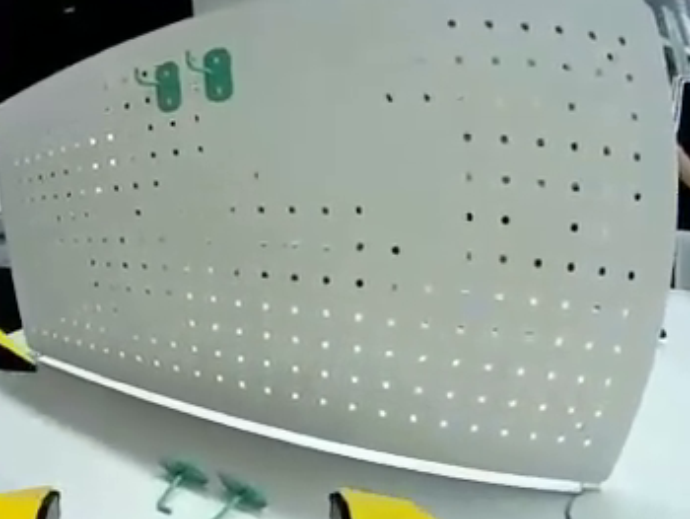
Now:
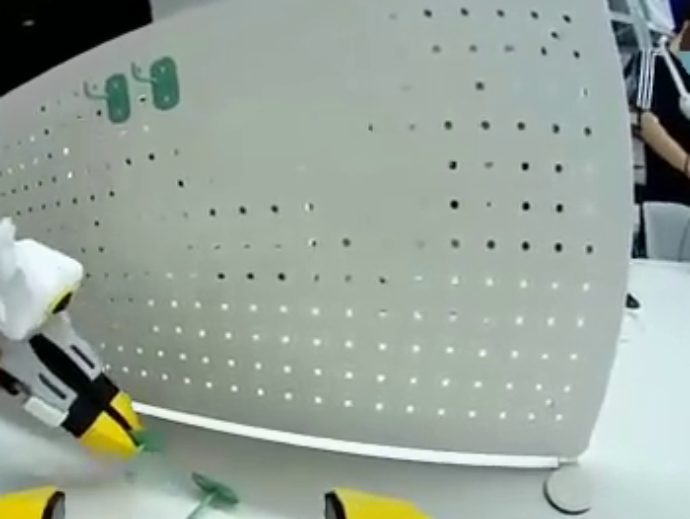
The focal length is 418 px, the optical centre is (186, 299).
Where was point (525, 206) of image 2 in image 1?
[569, 226]
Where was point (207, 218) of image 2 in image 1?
[252, 214]
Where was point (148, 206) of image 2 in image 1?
[194, 198]
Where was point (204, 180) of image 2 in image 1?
[249, 175]
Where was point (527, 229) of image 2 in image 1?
[573, 250]
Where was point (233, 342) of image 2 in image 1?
[271, 343]
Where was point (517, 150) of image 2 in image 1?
[569, 170]
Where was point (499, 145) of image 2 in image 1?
[552, 163]
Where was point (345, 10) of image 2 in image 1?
[407, 14]
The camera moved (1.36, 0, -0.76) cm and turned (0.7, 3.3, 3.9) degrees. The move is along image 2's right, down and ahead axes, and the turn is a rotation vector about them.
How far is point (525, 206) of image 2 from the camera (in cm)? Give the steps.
Same point in image 1: (569, 226)
Lens distortion: too large to triangulate
Depth by eye: about 19.8 cm
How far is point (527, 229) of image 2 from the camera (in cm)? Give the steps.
Same point in image 1: (573, 250)
Lens distortion: too large to triangulate
Depth by eye: about 20.1 cm
